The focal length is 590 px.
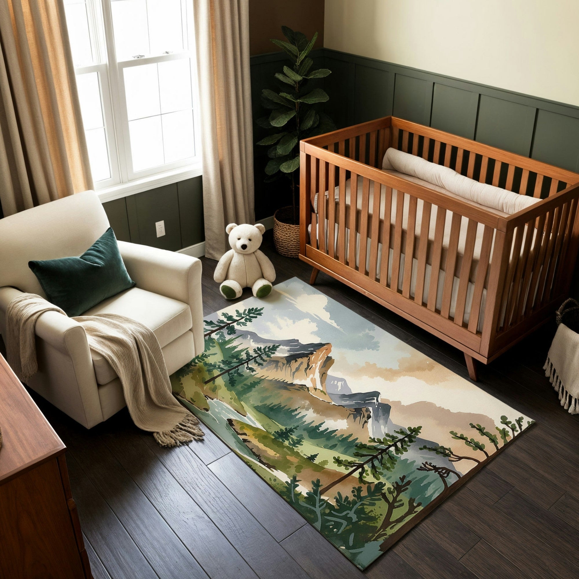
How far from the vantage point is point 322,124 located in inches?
143

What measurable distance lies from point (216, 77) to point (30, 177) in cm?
122

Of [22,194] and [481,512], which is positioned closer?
[481,512]

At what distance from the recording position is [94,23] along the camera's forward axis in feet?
9.82

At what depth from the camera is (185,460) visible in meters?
2.36

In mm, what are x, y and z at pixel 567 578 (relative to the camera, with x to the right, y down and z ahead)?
(897, 932, 1905)

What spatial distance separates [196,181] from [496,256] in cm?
199

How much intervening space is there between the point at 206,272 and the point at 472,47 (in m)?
2.01

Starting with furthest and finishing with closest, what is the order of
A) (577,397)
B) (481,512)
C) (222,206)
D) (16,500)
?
(222,206) → (577,397) → (481,512) → (16,500)

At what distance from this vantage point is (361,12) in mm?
3695

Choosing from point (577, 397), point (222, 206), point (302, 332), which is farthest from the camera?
point (222, 206)

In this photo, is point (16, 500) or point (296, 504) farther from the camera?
point (296, 504)

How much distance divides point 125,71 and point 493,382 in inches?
98.5

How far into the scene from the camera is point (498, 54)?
121 inches

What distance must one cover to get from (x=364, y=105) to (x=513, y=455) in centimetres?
245

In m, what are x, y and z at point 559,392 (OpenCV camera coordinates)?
(1.21, 0.46, 2.65)

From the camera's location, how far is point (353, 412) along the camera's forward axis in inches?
102

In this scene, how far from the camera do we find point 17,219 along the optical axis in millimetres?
2582

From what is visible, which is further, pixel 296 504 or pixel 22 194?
pixel 22 194

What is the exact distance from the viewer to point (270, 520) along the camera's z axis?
2.11m

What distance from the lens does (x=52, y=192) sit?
9.57 ft

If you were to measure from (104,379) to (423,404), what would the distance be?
1.37 meters

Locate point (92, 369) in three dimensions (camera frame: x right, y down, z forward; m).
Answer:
(-0.76, 0.31, 2.29)
